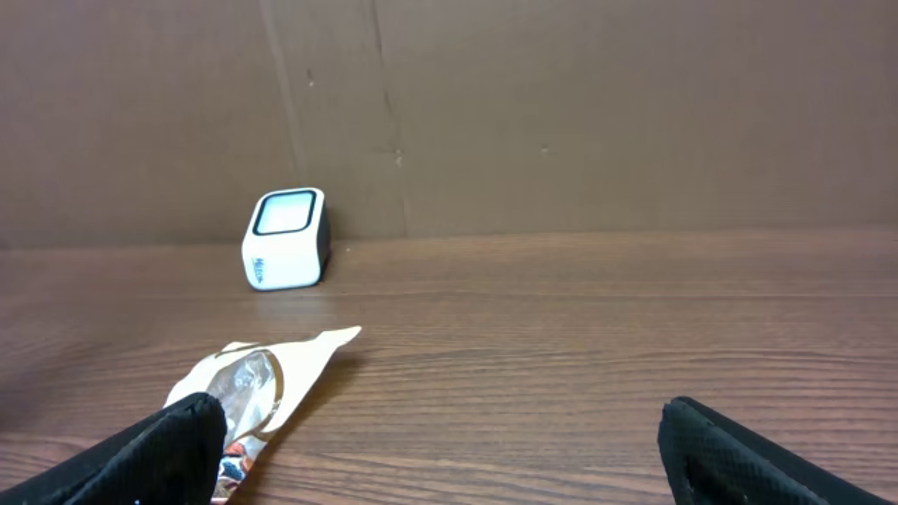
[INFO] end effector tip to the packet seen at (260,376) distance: 28 centimetres.
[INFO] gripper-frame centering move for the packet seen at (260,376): 14 centimetres left, then 15 centimetres down.
